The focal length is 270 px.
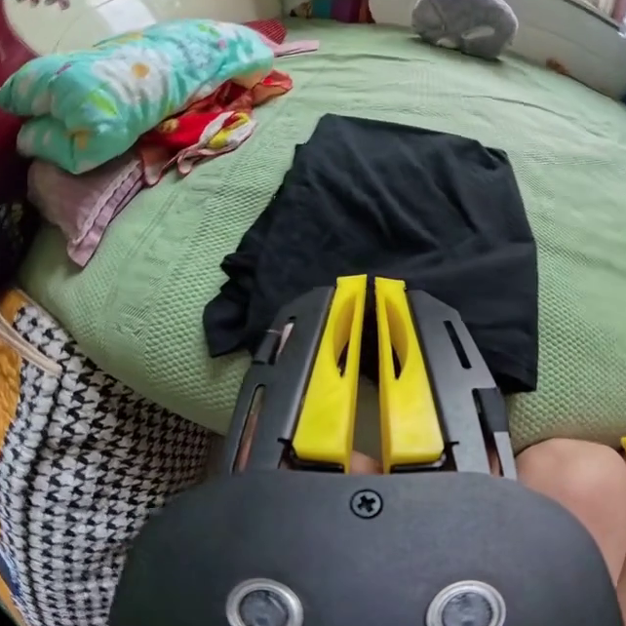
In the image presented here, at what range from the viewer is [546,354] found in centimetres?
23.7

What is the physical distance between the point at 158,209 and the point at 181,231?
0.082 metres

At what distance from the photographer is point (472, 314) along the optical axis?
0.270 metres

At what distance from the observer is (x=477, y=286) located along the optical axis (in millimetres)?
279

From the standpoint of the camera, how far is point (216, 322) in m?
0.296

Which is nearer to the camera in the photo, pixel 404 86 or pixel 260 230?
pixel 260 230

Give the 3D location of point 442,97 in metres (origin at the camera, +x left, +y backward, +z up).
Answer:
(-0.284, -0.473, 0.515)

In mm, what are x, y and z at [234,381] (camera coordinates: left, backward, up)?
(87, -294, -75)

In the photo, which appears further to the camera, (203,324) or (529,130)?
(529,130)

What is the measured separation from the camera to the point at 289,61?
0.686m

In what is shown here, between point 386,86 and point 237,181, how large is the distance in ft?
1.600

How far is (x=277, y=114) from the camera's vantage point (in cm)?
49.6

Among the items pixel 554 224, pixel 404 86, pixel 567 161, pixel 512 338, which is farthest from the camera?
pixel 404 86

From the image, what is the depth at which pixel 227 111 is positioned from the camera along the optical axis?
48.7cm

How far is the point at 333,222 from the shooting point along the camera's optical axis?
1.022 feet

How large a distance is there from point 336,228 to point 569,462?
14.13 inches

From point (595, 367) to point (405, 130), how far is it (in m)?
0.463

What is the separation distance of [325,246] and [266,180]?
0.561 ft

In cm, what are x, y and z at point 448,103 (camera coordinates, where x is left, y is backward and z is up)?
(-28.8, -45.8, 48.3)

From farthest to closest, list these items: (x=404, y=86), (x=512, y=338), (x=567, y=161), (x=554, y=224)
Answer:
(x=404, y=86), (x=567, y=161), (x=554, y=224), (x=512, y=338)

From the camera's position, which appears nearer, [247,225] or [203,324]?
[203,324]

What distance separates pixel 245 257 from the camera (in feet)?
0.998

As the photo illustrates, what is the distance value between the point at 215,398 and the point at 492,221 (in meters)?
0.419
